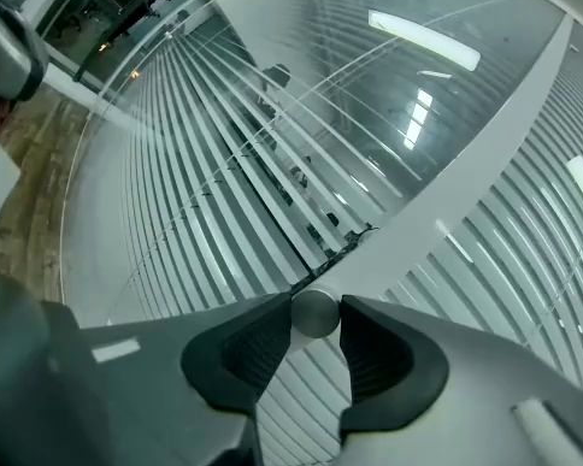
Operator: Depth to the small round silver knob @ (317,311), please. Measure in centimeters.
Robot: 10.6 cm.
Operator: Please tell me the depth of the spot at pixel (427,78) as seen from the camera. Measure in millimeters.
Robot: 131 mm.
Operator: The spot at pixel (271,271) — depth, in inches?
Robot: 7.2 in.
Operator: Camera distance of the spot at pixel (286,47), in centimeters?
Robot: 21.9 cm.
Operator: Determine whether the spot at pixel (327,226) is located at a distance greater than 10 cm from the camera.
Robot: Yes.
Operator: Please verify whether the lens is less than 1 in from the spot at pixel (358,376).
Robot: No.
